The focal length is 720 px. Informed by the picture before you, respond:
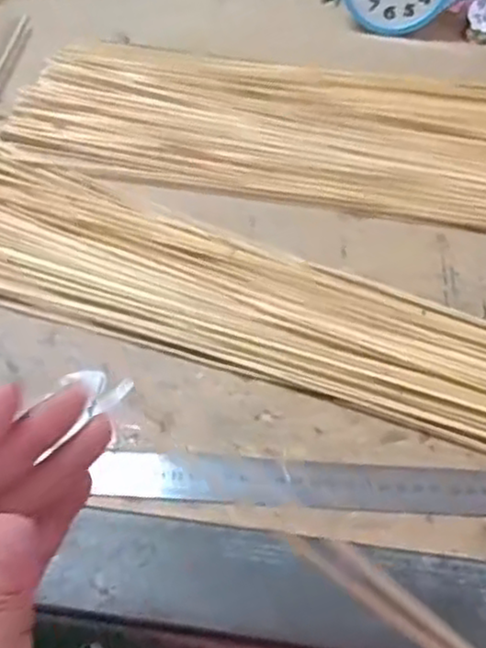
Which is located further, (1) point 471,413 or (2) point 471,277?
(2) point 471,277

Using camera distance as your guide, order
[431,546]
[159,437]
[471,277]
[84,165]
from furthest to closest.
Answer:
[84,165], [471,277], [159,437], [431,546]

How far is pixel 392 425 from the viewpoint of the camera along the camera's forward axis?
0.45 meters

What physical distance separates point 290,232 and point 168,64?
0.24m

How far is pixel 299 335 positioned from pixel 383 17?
457 millimetres

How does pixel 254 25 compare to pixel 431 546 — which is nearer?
pixel 431 546

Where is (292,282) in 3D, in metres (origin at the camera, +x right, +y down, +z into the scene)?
(0.035, -0.030, 0.511)

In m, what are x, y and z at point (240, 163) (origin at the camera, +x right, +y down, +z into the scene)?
(-0.002, -0.137, 0.600)

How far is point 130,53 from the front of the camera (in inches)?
26.86

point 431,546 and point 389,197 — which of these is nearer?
point 431,546

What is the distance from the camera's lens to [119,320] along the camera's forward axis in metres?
0.50

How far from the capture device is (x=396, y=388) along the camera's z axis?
1.503ft

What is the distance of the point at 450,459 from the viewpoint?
432mm

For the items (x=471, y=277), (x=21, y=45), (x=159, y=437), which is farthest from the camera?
(x=21, y=45)

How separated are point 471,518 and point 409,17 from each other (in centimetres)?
56.5

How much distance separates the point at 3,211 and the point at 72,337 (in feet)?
0.48

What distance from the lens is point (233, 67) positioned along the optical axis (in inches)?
26.74

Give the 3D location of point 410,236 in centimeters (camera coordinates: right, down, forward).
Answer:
(13.0, -6.8, 55.4)

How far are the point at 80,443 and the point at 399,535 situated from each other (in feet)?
0.69

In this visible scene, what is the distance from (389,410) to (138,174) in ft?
0.95

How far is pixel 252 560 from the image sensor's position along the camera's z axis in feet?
1.27

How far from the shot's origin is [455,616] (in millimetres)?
371

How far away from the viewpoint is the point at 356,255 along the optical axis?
54.6 centimetres
